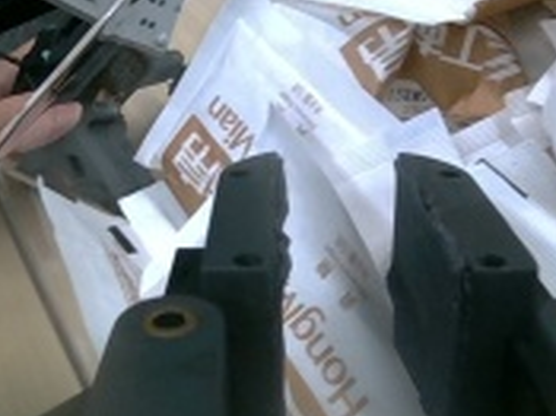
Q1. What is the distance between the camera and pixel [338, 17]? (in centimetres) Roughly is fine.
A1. 14 centimetres

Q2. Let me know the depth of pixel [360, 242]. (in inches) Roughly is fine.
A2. 4 inches

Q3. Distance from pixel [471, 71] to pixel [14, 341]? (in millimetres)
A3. 298 millimetres

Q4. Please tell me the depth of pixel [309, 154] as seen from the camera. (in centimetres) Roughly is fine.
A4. 14 centimetres

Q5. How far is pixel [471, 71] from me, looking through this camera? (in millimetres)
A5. 135 millimetres

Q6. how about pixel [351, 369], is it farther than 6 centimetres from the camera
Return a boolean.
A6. True

